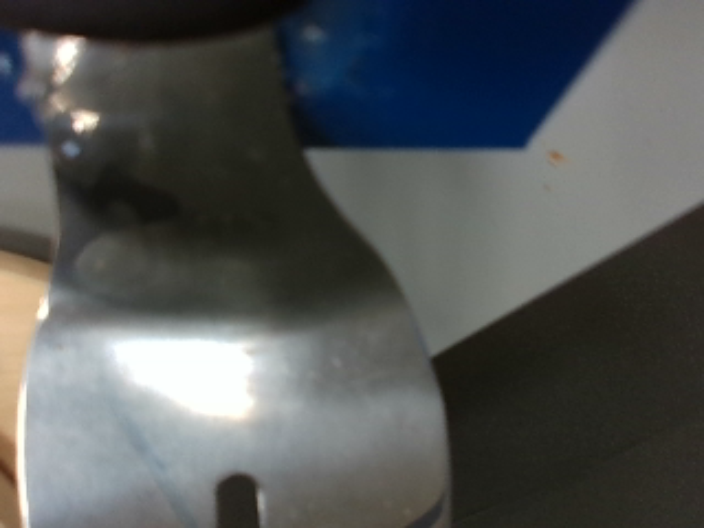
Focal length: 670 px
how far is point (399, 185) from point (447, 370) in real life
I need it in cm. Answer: 26.5 centimetres
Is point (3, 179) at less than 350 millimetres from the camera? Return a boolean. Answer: True
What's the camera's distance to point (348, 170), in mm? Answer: 173 millimetres
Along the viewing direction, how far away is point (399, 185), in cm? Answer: 17.7 centimetres
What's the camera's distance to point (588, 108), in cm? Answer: 17.8 centimetres
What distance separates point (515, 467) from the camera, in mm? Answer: 349 millimetres
